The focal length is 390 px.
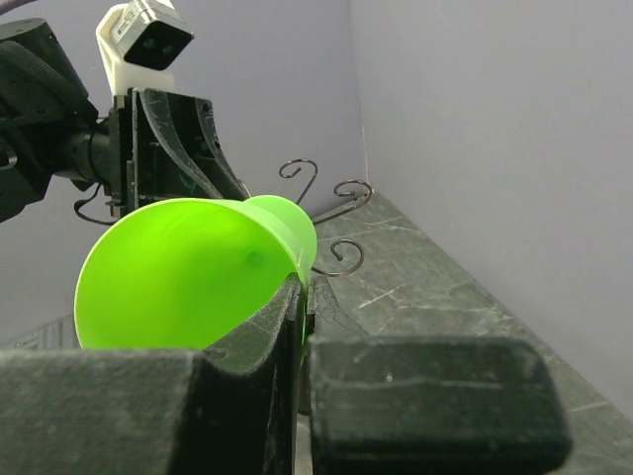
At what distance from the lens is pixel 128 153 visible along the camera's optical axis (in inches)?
10.91

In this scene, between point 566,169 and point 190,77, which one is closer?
point 566,169

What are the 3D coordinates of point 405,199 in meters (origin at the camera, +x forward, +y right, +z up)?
(0.881, 0.183, 0.080)

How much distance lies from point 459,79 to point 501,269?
32.9cm

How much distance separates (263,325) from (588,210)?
1.678ft

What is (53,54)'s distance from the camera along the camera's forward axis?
0.29m

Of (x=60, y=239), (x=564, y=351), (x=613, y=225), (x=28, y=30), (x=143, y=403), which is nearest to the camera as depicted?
(x=143, y=403)

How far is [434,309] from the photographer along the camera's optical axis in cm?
72.8

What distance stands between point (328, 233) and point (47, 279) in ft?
1.92

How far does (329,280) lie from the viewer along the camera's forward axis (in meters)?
0.81

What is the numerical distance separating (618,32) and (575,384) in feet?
1.62

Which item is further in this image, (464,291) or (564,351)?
(464,291)

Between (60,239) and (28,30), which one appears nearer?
(28,30)

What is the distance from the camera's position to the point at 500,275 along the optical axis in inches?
26.99

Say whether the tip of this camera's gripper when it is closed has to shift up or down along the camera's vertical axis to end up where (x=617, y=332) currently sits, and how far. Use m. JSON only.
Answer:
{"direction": "down", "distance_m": 0.114}

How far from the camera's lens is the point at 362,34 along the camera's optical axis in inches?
29.12

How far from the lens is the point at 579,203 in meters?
0.48

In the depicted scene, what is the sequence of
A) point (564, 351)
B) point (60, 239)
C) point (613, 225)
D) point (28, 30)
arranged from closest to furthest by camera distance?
point (28, 30), point (613, 225), point (564, 351), point (60, 239)

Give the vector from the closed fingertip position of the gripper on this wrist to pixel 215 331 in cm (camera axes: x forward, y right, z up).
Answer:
(3.8, -4.9, -3.0)

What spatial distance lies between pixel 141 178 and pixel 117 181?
2.2 centimetres

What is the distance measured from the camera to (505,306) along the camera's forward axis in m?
0.71

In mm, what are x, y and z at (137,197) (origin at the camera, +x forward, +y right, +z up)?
(278, -134, 27)

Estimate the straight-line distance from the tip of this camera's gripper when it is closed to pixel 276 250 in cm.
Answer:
5.6

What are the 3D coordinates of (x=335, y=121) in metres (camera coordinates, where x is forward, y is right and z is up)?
(0.864, 0.026, 0.252)

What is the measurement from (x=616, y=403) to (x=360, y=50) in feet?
2.43

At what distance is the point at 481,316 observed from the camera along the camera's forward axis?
27.70 inches

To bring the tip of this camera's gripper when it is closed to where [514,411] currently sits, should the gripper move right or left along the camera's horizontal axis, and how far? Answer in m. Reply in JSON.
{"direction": "right", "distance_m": 0.019}
